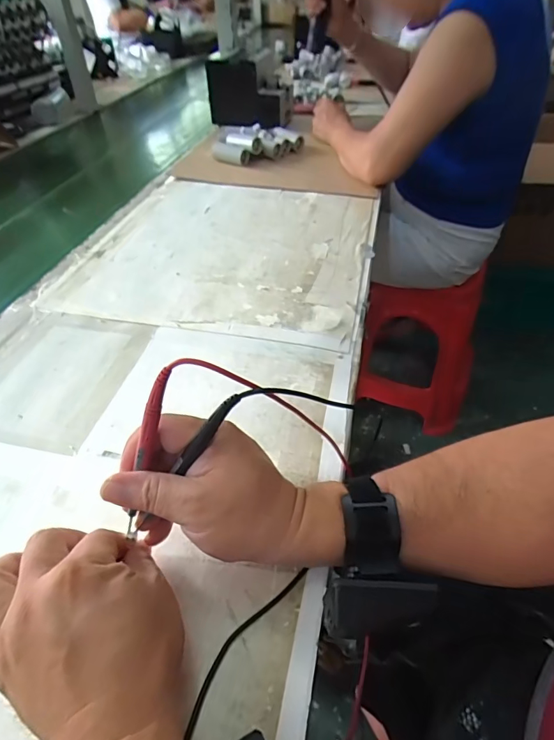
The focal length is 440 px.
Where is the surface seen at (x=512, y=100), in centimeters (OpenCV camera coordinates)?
(44.1, -50.4, 83.3)

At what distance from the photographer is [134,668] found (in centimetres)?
22.3

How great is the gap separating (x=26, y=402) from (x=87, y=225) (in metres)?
0.55

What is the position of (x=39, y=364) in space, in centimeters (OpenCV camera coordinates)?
(-26.5, -0.6, 49.6)

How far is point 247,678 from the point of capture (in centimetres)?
28.1

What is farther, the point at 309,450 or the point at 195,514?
the point at 309,450

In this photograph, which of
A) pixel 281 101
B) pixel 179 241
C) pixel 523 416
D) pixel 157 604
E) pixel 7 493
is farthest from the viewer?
pixel 523 416

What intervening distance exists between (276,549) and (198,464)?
0.07 metres

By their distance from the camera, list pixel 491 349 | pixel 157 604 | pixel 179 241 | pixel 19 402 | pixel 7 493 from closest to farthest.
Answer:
1. pixel 157 604
2. pixel 7 493
3. pixel 19 402
4. pixel 179 241
5. pixel 491 349

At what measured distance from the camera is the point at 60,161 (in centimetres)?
128.2

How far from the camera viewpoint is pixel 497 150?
0.89 m

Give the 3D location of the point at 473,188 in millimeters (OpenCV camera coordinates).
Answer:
(434, -402, 984)

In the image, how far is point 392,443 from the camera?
1.35 meters

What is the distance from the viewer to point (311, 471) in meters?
0.39

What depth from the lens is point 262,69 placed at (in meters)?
1.05

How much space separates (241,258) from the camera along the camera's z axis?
2.178 ft

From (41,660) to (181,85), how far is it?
7.530 feet

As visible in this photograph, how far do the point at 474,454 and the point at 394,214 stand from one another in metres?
0.82

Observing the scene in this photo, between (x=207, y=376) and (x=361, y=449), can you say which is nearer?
(x=207, y=376)

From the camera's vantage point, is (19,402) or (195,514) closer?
(195,514)

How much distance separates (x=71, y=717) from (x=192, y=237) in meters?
0.64

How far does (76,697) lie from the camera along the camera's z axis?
215 millimetres

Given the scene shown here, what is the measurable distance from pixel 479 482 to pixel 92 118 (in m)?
1.48
